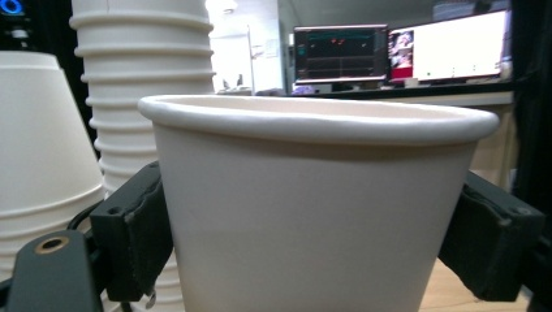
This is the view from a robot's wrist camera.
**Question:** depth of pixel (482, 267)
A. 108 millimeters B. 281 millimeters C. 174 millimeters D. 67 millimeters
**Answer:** D. 67 millimeters

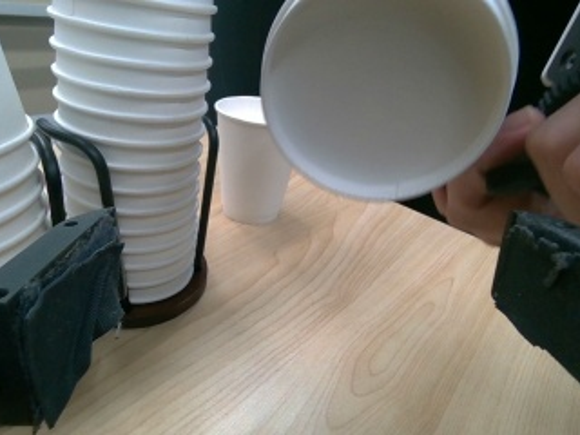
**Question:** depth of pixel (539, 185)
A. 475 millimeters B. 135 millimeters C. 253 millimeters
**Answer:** B. 135 millimeters

